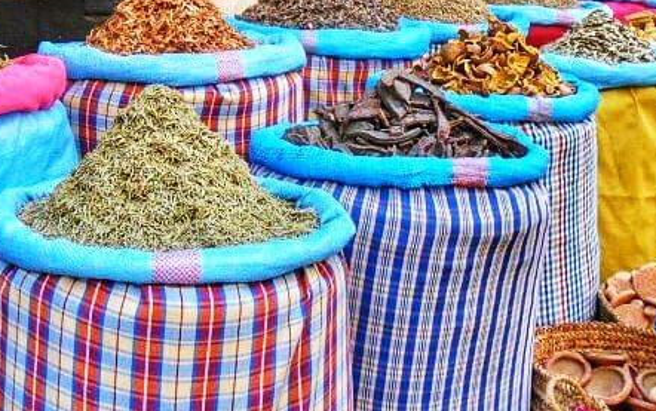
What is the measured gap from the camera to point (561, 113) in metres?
2.62

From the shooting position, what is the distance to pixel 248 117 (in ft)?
8.06

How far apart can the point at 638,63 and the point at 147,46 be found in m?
1.49

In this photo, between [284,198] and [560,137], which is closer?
[284,198]

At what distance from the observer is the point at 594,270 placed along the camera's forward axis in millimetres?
3017

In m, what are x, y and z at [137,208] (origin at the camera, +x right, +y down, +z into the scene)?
(-0.30, 0.00, 1.64)

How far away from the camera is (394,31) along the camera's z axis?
311 centimetres

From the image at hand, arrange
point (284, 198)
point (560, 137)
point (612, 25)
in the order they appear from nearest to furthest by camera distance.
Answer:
point (284, 198)
point (560, 137)
point (612, 25)

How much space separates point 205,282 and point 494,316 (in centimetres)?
81

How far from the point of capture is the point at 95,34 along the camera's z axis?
8.38ft

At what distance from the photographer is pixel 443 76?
2720 millimetres

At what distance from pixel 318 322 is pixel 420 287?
16.4 inches

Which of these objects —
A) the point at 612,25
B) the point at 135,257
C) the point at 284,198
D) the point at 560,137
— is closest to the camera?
the point at 135,257

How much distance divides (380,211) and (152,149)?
0.49 meters

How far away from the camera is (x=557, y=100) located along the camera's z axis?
261cm

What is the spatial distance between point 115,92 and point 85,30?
63cm

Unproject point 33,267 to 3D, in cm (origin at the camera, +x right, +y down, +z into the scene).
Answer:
(-45, 10, 158)

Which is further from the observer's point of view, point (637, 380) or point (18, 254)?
point (637, 380)

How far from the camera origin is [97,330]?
153 cm

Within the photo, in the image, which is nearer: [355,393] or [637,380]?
[355,393]

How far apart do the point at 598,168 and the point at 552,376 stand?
0.89 metres

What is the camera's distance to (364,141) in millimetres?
2222

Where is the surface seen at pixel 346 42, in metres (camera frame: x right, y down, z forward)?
(0.05, -0.45, 2.94)
